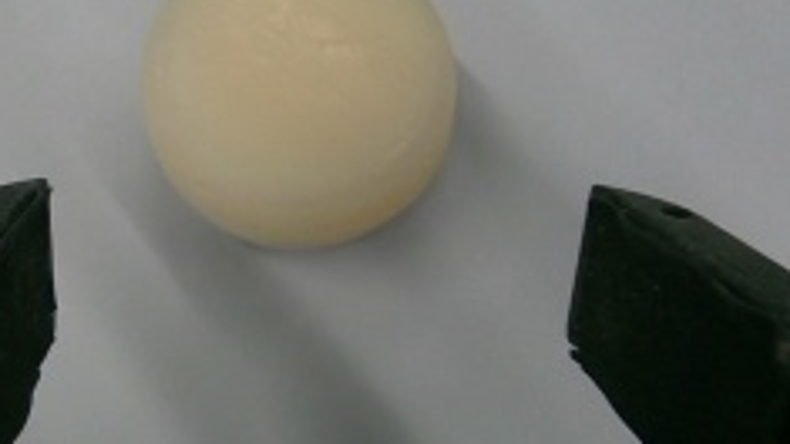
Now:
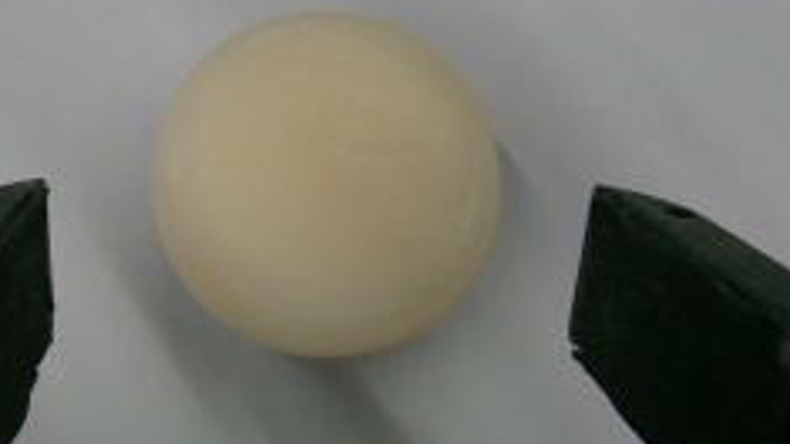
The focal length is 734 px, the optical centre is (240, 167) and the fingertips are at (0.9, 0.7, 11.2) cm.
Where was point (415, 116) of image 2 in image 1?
[375, 14]
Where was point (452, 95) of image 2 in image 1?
out of view
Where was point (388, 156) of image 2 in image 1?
[353, 49]
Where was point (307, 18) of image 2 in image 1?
out of view
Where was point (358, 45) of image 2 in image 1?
out of view
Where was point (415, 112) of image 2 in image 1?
[375, 11]
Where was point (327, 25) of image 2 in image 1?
out of view
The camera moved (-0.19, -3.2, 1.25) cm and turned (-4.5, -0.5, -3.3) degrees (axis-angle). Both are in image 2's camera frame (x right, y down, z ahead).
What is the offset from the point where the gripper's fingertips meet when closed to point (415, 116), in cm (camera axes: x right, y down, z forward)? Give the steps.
Same point in image 1: (375, 14)
Lens distortion: small
Corrected for the turn = (375, 14) rotated by (4.5, 0.5, 3.3) degrees = (395, -39)
Shift in y = -39 - 116 = -155 px
Pixels from centre = -39 - 167 = -206 px
Depth = (focal length * move down - pixels from centre * move ahead) / shift = (734 * (-3.2) - (-206) * 1.25) / (-155) = (-2348.8 - (-257.5)) / (-155) = -2091.3 / (-155) = 13.5 cm
Right of the camera = (x - centre x) * depth / focal length = (415 - 240) * 13.5 / 734 = 3.2 cm
Down from the camera = (y - centre y) * depth / focal length = (116 - 167) * 13.5 / 734 = -0.9 cm
Offset = (right, down, depth) - fingertips = (3.2, -0.9, 13.5) - (0.9, 0.7, 11.2) = (2.3, -1.6, 2.3) cm
If I closed now, would that point be between the fingertips? no
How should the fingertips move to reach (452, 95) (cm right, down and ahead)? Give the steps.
Same point in image 1: out of view, so can't triangulate
Depth by eye: about 13.8 cm
Right of the camera = (x - centre x) * depth / focal length = (452 - 240) * 13.8 / 734 = 4.0 cm
Down from the camera = (y - centre y) * depth / focal length = (95 - 167) * 13.8 / 734 = -1.4 cm
Offset = (right, down, depth) - fingertips = (4.0, -1.4, 13.8) - (0.9, 0.7, 11.2) = (3.1, -2.1, 2.6) cm
If I closed now, would that point be between the fingertips? no
